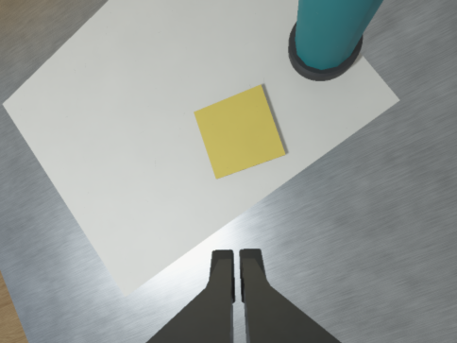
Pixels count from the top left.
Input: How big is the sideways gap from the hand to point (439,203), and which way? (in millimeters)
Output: right: 257 millimeters
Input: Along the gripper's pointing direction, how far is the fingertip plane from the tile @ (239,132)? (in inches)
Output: 11.6 inches
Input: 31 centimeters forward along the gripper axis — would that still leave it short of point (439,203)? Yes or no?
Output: no
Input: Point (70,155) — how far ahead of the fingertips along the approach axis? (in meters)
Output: 0.343 meters
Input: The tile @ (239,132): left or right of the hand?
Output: right
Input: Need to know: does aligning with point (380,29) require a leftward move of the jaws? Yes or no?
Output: no
